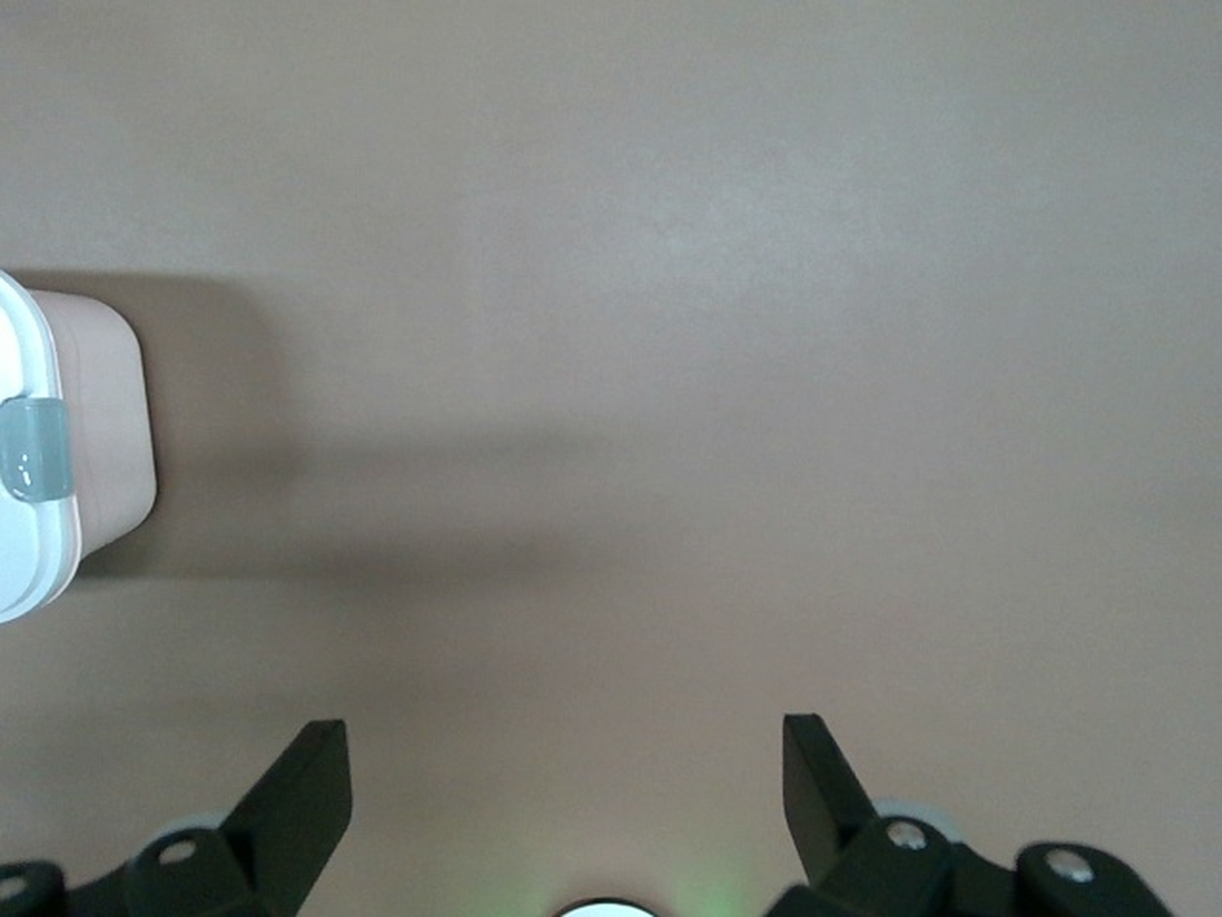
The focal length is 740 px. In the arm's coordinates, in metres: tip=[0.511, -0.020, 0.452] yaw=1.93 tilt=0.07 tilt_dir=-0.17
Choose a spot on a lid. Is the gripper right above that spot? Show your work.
Lid: at (41, 524)
Spot straight below the gripper: (615, 439)
Error right in the image ≈ -0.330 m
Error up in the image ≈ -0.020 m
Image right, in the arm's axes = (cos(yaw), sin(yaw)) = (cos(1.93), sin(1.93)) = (-0.352, 0.936)
Image up, in the arm's axes = (-sin(yaw), cos(yaw)) = (-0.936, -0.352)
Move = error right * image right + error up * image up = -0.330 * (-0.352, 0.936) + (-0.020) * (-0.936, -0.352) = (0.135, -0.302) m
Target = tip + move = (0.511, -0.020) + (0.135, -0.302) = (0.646, -0.322) m
Length of the move = sqrt(0.135^2 + (-0.302)^2) = 0.331 m
Lined up (within 0.02 m)? 0.331 >= 0.02, so no
